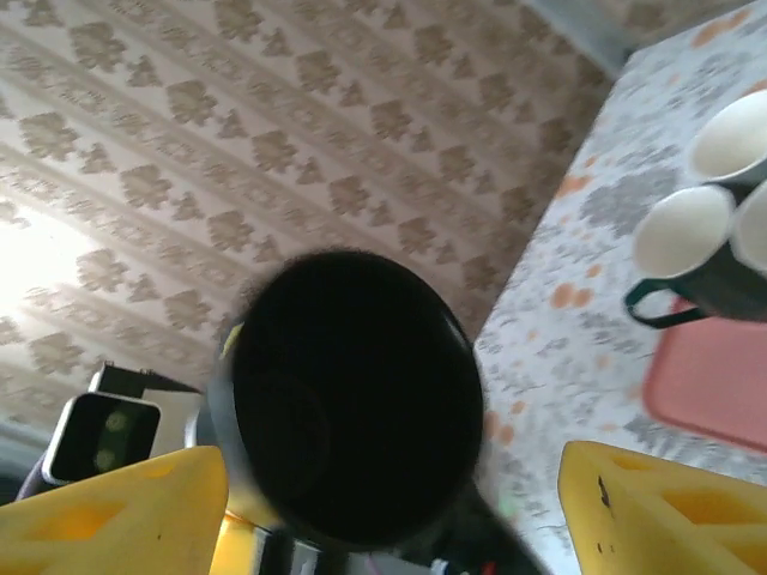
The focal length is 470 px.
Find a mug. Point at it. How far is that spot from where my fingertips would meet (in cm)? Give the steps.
Where the fingertips would meet: pixel (392, 465), depth ≈ 9.3 cm
Mug: pixel (348, 407), depth ≈ 17.9 cm
Forward = object depth - fingertip depth = 17.9 - 9.3 = 8.6 cm
Right of the fingertips ≈ -1.6 cm
Down from the fingertips ≈ 1.1 cm
Distance = √(forward² + right² + down²) = √(8.6² + (-1.6)² + 1.1²) = 8.8 cm
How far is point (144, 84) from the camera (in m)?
0.663
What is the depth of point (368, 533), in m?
0.131
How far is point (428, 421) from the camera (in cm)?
16.4
